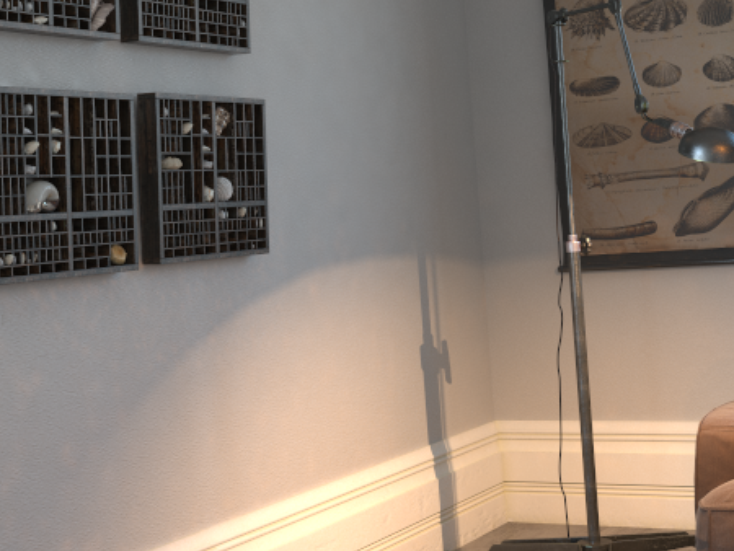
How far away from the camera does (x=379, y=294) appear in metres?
4.51

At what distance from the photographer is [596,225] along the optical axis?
4.91 meters

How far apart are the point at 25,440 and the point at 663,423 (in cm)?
244

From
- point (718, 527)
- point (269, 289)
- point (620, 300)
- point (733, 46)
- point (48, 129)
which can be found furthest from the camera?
point (620, 300)

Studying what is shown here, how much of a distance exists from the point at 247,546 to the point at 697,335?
1791 mm

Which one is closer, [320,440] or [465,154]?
[320,440]

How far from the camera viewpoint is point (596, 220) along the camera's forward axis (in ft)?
16.1

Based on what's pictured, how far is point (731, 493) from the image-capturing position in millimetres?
3478

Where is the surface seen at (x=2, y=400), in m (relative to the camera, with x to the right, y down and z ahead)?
(-0.77, 0.26, 3.10)

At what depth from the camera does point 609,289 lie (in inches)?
194

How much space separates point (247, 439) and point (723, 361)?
5.71 feet

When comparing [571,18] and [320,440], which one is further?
[571,18]

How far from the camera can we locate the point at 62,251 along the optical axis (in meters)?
3.21

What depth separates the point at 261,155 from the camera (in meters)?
3.86

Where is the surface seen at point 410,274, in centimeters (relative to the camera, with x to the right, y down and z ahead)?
(14, 0, 469)

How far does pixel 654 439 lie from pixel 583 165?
954 millimetres

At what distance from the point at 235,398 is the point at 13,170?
1016mm

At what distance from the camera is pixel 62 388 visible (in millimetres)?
3263

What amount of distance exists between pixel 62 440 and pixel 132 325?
355mm

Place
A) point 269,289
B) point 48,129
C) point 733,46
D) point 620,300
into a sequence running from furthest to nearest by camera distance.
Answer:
point 620,300, point 733,46, point 269,289, point 48,129

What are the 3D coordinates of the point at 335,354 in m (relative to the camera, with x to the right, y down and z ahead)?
(-0.09, 0.23, 4.27)

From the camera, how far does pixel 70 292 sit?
330 cm

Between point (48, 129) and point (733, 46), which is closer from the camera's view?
point (48, 129)
